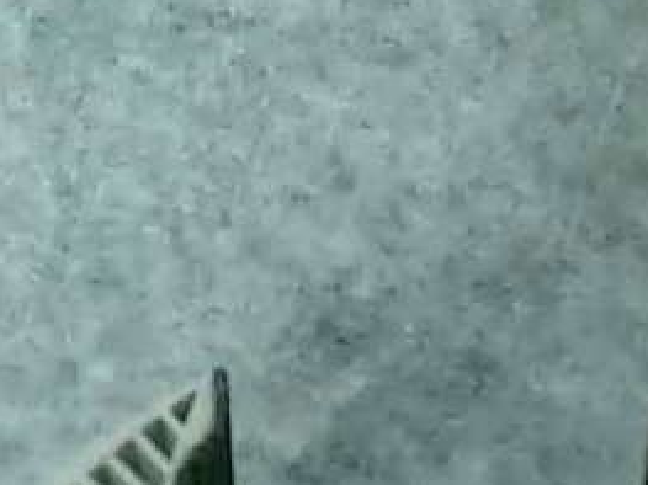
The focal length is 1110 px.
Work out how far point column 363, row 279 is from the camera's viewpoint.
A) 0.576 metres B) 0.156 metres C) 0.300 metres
B)

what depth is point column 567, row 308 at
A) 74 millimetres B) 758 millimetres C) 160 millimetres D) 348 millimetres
C)

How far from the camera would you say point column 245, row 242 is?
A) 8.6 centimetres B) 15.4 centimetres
B)

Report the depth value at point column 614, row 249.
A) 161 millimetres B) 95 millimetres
A)

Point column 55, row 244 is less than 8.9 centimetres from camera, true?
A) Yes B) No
B)

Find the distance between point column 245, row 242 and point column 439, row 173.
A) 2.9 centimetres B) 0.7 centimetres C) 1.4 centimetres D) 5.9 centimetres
A)

